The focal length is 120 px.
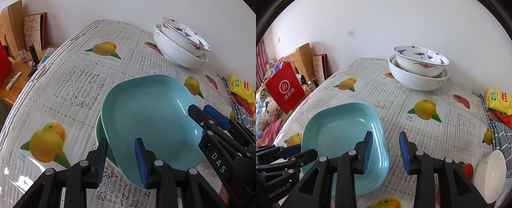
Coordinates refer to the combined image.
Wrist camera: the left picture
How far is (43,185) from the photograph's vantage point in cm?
4.4

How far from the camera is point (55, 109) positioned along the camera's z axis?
158mm

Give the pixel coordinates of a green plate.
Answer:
(101, 130)

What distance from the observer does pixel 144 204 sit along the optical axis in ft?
0.398

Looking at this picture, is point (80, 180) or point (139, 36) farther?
point (139, 36)

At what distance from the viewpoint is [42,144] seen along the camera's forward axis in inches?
4.93

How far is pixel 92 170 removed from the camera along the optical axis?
0.068 metres

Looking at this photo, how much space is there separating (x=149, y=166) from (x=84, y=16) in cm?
55.1

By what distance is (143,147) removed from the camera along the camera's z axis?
0.097 meters

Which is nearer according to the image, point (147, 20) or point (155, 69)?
point (155, 69)

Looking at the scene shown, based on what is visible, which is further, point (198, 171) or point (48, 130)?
point (48, 130)

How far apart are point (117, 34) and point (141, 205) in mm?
415

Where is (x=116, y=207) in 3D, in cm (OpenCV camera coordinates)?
(-1.3, 14.2, 11.2)

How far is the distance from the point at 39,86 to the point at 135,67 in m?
0.204

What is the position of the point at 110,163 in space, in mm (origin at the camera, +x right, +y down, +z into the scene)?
(-24, 82, 144)

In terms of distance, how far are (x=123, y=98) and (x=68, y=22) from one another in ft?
1.694

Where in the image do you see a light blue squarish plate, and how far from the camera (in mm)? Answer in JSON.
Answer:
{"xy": [151, 120], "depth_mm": 155}

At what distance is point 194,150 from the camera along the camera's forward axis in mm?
138

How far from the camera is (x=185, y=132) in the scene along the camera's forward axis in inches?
6.16
